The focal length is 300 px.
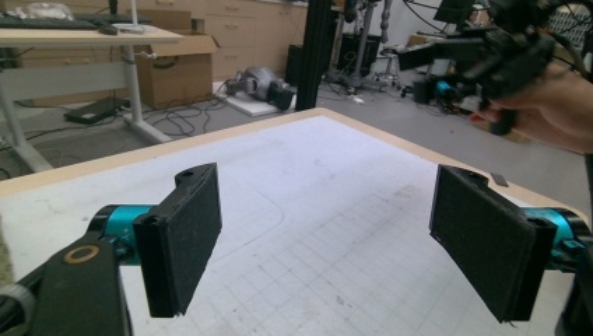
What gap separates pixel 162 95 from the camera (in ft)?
7.612

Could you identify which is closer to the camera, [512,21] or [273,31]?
[512,21]

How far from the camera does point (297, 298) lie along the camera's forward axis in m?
0.278

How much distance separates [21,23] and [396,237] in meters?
1.583

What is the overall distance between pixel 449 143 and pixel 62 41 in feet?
8.624

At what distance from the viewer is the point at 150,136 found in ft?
5.934

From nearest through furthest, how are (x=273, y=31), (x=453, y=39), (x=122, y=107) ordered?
1. (x=453, y=39)
2. (x=122, y=107)
3. (x=273, y=31)

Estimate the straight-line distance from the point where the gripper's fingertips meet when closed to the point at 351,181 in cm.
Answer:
36.9

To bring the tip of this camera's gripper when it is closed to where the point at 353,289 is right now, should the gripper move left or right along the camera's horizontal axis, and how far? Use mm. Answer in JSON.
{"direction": "right", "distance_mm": 45}

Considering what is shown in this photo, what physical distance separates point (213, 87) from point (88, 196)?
266.2 centimetres

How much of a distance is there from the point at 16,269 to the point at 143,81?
234.3 cm

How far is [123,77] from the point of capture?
178.4cm

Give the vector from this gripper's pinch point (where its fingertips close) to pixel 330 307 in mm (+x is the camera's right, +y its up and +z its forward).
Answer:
(21, -119, 161)

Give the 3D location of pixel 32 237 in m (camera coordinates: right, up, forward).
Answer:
(-0.264, -0.069, 0.302)

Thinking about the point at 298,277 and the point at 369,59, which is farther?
the point at 369,59

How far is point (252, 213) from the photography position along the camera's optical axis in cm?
37.7

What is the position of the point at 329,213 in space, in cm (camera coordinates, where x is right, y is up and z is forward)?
(4.2, -5.9, 39.6)

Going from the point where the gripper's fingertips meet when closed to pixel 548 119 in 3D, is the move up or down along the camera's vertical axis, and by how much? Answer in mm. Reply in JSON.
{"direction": "up", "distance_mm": 56}

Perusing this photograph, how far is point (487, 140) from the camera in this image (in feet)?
9.013

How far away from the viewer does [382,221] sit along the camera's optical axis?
1.294 feet

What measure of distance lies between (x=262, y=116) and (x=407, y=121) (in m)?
1.437

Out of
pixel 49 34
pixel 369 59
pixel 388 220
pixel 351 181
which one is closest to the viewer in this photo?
pixel 388 220

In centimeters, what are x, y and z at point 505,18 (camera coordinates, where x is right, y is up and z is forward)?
(19.0, 13.6, 27.3)

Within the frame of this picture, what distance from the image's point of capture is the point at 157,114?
2285mm

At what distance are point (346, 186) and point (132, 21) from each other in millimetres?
1721

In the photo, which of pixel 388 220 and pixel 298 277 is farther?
pixel 388 220

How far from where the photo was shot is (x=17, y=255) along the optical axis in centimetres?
28.1
